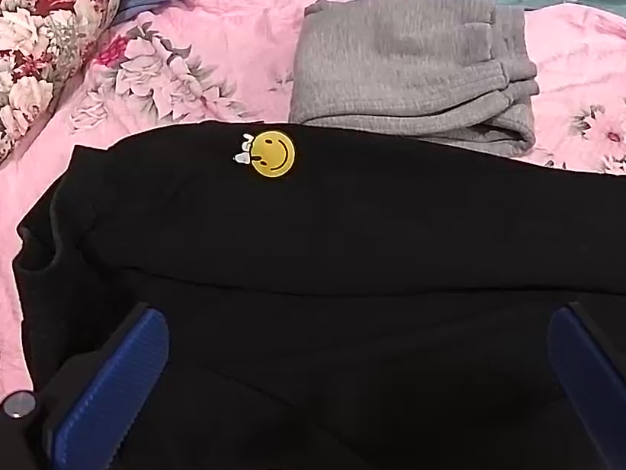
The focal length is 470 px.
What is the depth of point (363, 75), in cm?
44.2
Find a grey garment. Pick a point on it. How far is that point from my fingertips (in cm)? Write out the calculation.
Where the fingertips would meet: at (354, 297), depth ≈ 13.1 cm
Grey garment: at (441, 69), depth ≈ 43.7 cm
Ahead = object depth − fingertip depth = 43.7 − 13.1 = 30.6 cm
Right of the fingertips ≈ 8.3 cm
Down from the fingertips ≈ -13.7 cm
Distance = √(ahead² + right² + down²) = √(30.6² + 8.3² + (-13.7)²) = 34.5 cm
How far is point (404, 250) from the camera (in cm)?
34.9
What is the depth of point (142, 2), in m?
0.607
